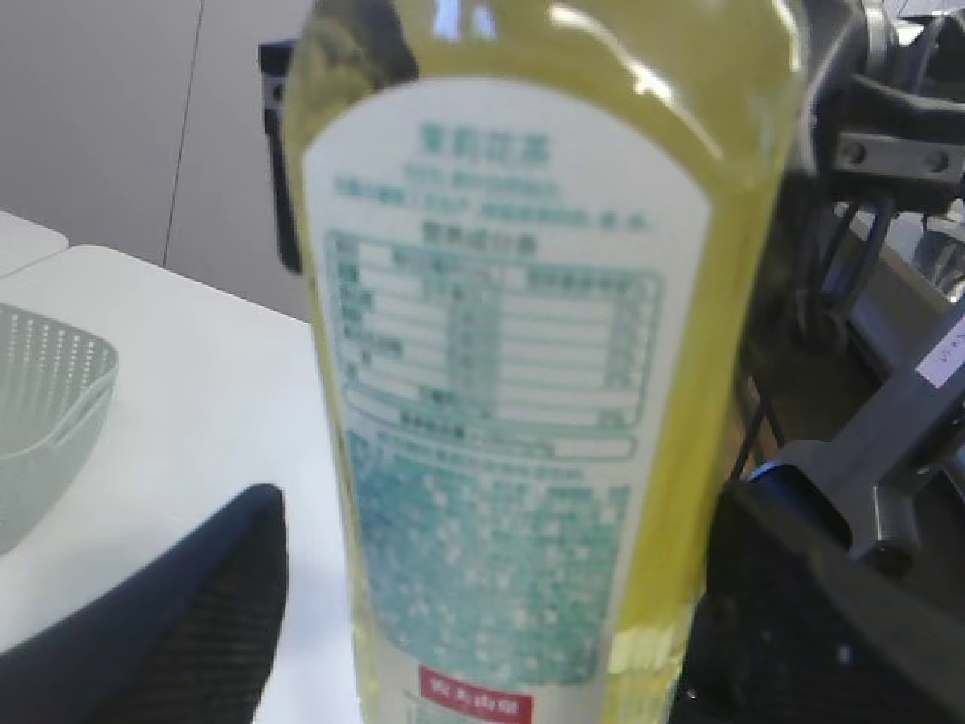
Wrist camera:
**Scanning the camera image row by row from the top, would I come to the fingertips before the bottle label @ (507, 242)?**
No

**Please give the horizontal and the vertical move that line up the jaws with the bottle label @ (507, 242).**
Right: 0.0 cm, up: 5.6 cm

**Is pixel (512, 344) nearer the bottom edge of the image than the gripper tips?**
No

